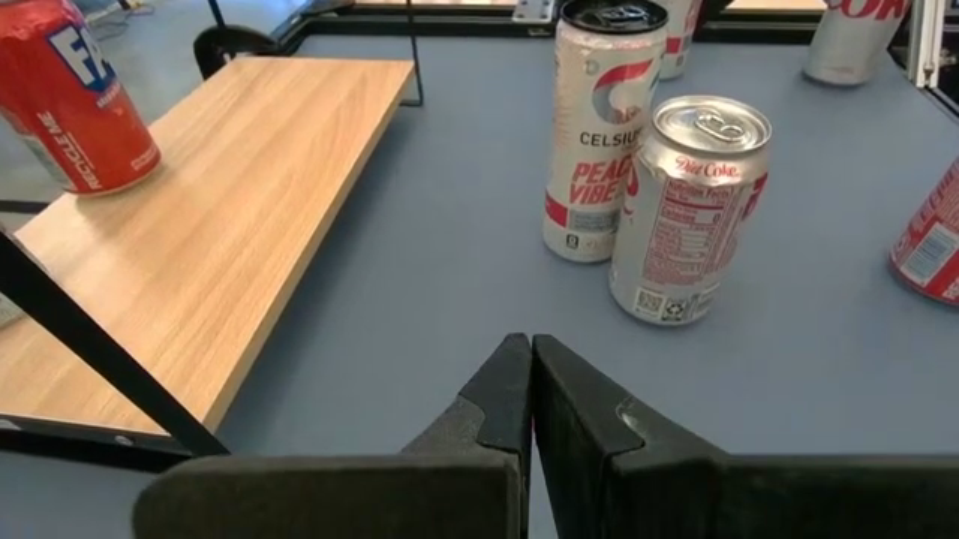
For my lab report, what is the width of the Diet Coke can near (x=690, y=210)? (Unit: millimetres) About 59 millimetres.
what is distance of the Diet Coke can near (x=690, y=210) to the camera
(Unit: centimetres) Approximately 23.0 centimetres.
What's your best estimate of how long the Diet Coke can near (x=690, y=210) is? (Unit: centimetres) 12.9 centimetres, roughly.
